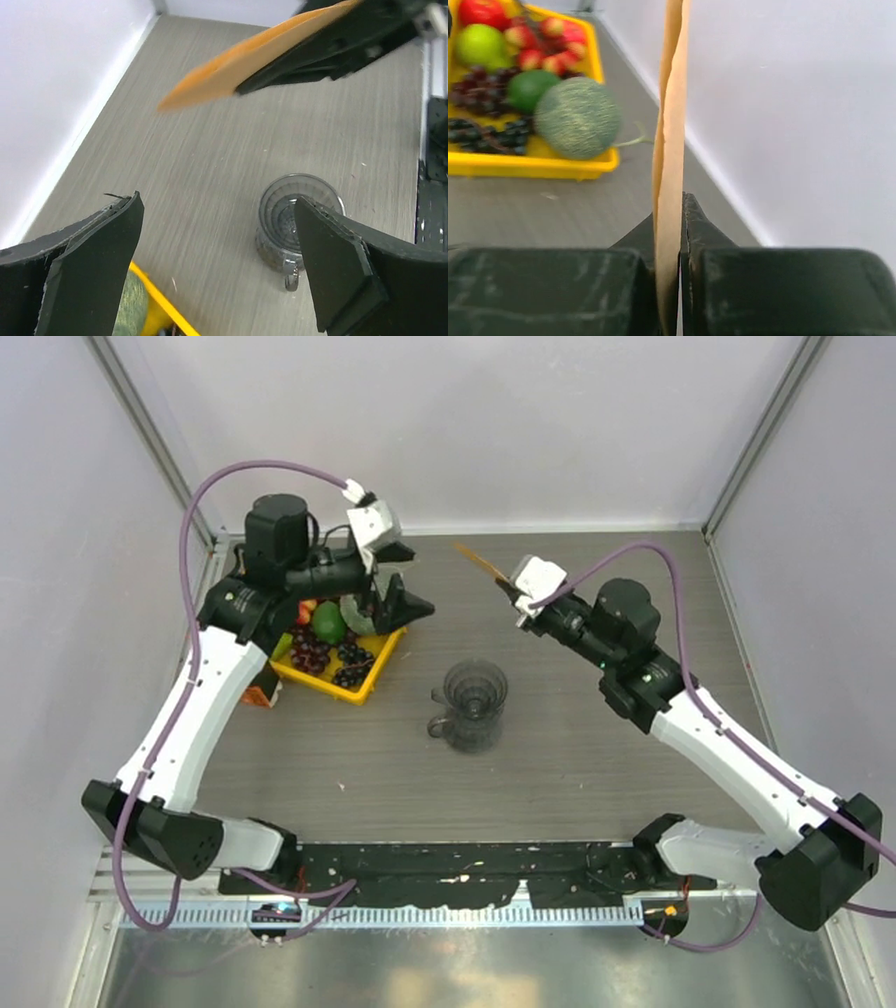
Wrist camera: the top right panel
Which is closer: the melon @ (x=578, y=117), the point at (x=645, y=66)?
melon @ (x=578, y=117)

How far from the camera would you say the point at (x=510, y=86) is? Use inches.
18.2

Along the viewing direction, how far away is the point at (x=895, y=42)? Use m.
0.421

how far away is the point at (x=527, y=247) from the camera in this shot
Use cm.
42.5

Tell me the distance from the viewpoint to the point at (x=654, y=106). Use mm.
723

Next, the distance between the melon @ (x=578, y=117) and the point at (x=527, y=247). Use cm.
18.7

